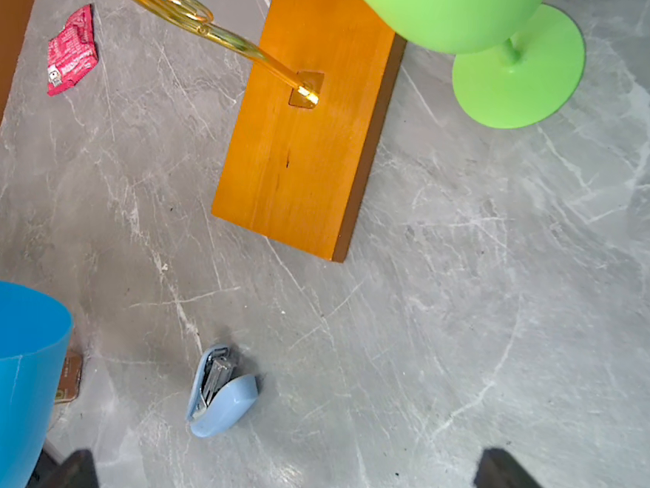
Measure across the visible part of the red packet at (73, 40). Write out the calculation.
True span ≈ 8.5 cm
Edge pixels: (73, 14), (73, 87)
Apparent span = 87 - 14 = 73 px
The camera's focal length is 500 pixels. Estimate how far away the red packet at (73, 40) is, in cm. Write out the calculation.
Depth = focal length * true span / apparent span = 500 * 8.5 / 73 = 58.2 cm
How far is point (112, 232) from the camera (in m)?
0.506
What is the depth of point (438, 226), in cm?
31.5
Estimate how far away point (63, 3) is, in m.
0.654
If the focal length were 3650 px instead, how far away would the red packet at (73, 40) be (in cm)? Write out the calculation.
Depth = focal length * true span / apparent span = 3650 * 8.5 / 73 = 425.0 cm
